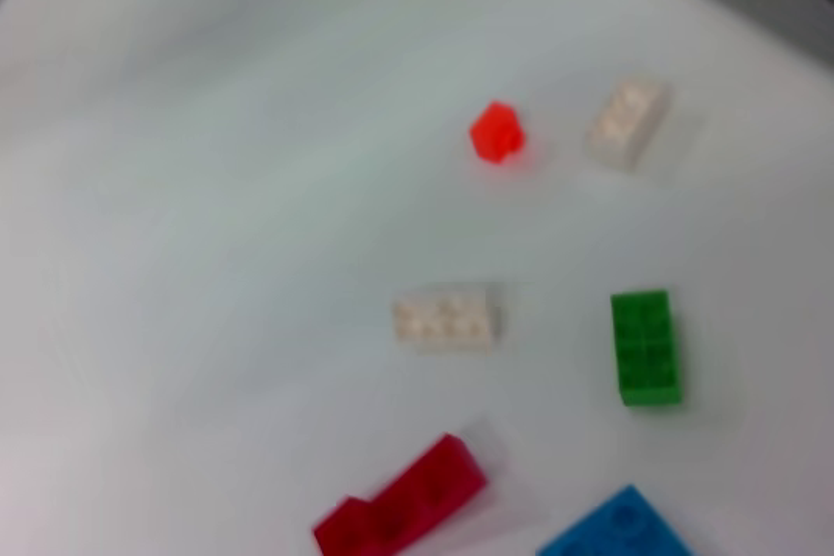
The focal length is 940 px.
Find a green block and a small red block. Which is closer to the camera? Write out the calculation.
Green block: at (646, 346), depth: about 26.9 cm
Small red block: at (497, 133), depth: about 33.4 cm
Comparison: 26.9 < 33.4
Closer to the camera: green block
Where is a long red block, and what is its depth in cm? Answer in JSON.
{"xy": [402, 497], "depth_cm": 26.8}
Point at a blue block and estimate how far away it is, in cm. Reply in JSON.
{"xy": [616, 527], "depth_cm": 24.4}
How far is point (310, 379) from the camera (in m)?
0.313
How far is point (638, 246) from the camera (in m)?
0.300
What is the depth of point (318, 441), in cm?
29.8
